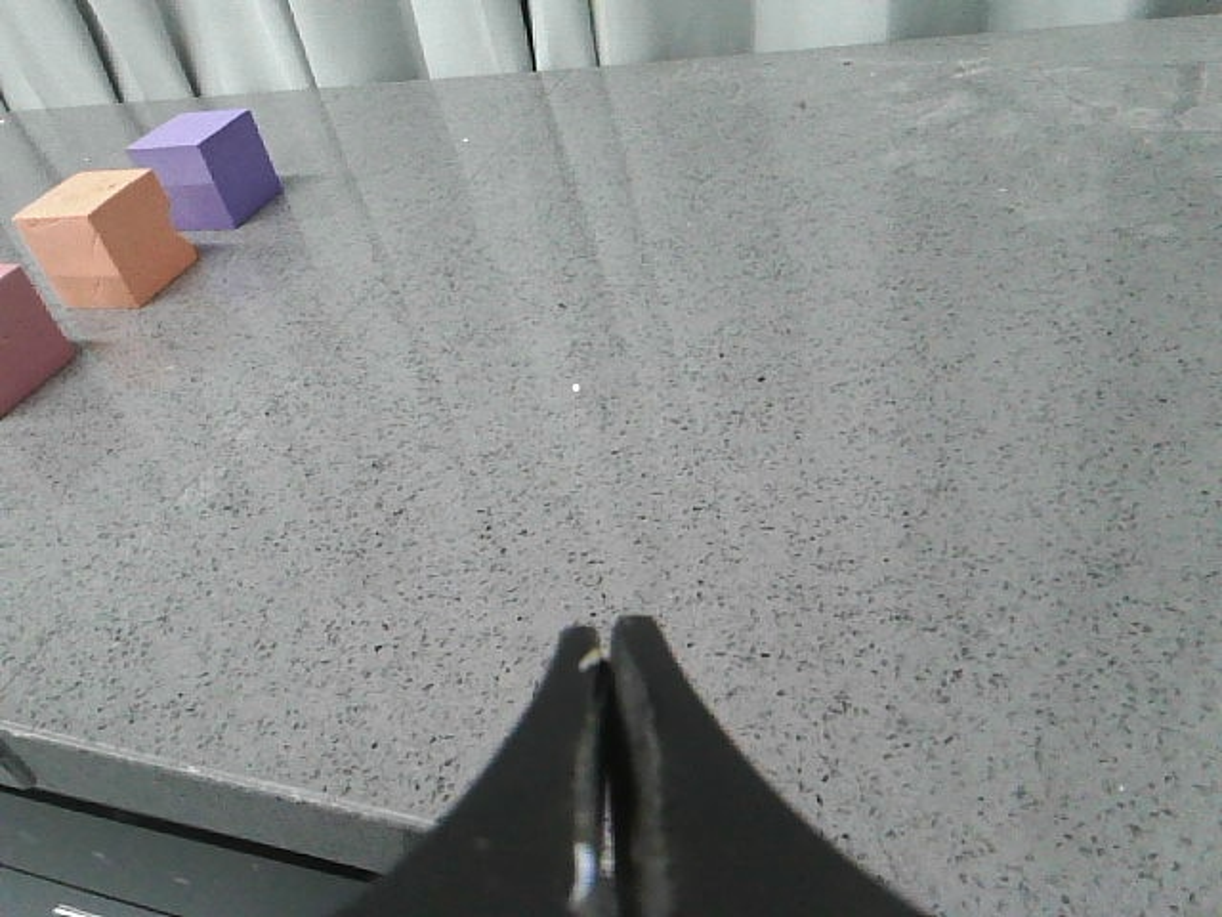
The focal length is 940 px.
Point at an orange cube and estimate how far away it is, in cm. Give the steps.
Position in the image: (100, 234)
Edge pixels: (70, 177), (147, 300)
Size in the image = sqrt((147 - 70)**2 + (300 - 177)**2) = 145 px
Actual size ~ 8.8 cm
Distance from the camera = focal length * actual size / size in the image = 940 * 8.8 / 145 = 57.0 cm
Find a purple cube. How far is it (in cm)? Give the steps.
Position in the image: (210, 161)
Edge pixels: (178, 116), (245, 218)
Size in the image = sqrt((245 - 178)**2 + (218 - 116)**2) = 122 px
Actual size ~ 8.4 cm
Distance from the camera = focal length * actual size / size in the image = 940 * 8.4 / 122 = 64.7 cm
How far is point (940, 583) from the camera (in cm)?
30.2
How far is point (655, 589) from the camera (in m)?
0.322
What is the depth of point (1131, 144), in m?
0.504
